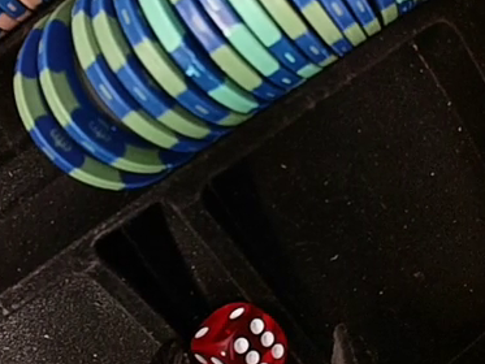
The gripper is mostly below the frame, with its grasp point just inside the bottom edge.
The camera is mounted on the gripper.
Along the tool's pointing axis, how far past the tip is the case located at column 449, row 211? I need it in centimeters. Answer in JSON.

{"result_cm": 3.0}

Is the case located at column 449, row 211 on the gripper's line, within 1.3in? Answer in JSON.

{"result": false}

